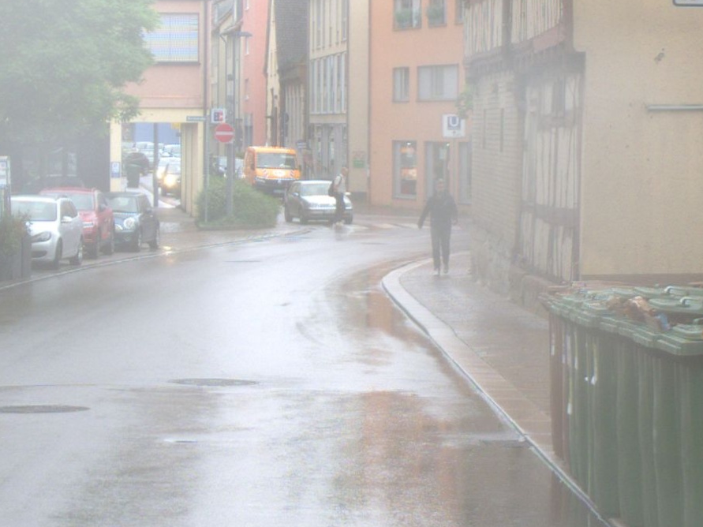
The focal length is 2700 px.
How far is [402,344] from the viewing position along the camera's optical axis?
15381 millimetres

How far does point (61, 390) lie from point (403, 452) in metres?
7.32

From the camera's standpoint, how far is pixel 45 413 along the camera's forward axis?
19930 mm

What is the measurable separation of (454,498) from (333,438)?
142 inches

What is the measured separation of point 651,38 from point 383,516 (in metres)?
15.7

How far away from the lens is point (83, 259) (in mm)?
54550

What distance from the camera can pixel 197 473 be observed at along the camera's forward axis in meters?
15.9

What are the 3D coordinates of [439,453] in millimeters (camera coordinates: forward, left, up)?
(15378, -499, -1067)

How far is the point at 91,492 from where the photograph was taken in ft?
48.0

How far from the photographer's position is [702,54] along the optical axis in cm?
3025

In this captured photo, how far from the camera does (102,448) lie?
56.4ft

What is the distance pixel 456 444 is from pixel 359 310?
0.93 m

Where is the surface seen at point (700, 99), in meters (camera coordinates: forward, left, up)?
(30.30, -3.87, 1.81)

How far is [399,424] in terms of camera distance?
1534 cm

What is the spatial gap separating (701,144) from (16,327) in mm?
20517

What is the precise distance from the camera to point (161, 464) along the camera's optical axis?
1594 centimetres

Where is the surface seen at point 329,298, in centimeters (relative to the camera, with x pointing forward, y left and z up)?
(1532, 13, -20)

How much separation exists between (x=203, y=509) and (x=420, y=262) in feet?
7.14
